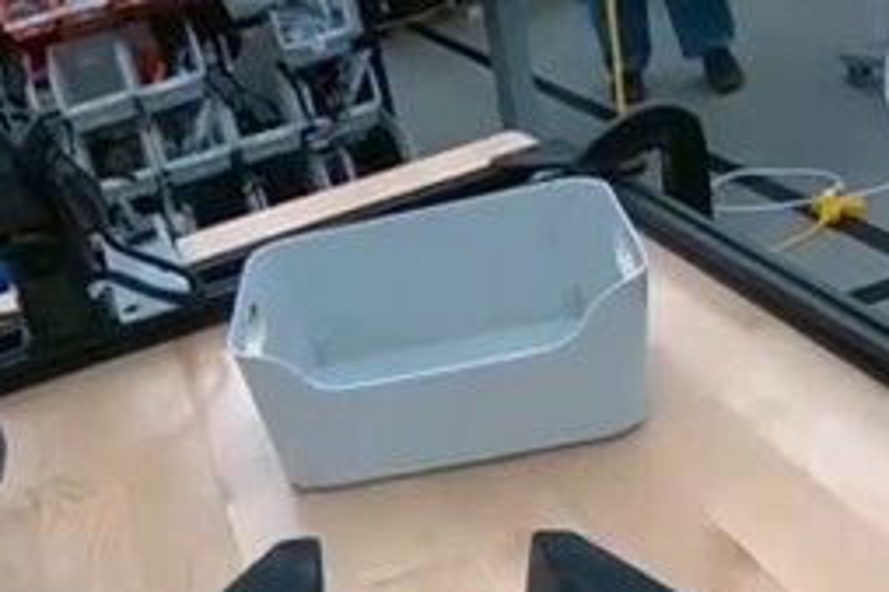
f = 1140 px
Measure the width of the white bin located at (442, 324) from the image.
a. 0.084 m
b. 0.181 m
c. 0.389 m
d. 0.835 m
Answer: b. 0.181 m
